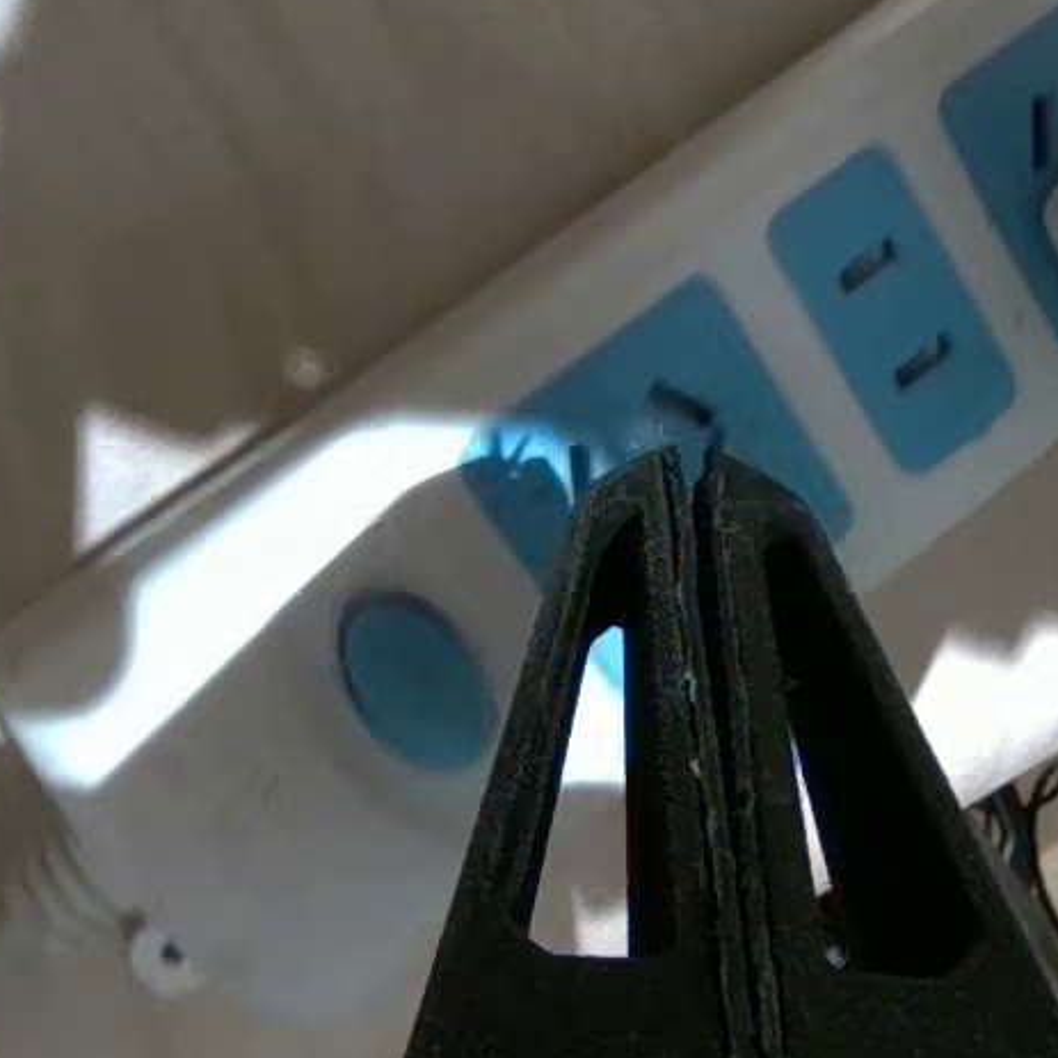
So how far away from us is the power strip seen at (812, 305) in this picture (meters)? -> 0.18 m
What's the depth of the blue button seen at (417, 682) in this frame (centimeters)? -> 16 cm
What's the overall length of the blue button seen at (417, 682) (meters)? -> 0.02 m
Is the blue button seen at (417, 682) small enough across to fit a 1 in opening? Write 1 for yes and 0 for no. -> 1
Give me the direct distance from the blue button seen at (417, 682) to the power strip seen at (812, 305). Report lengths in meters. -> 0.07 m
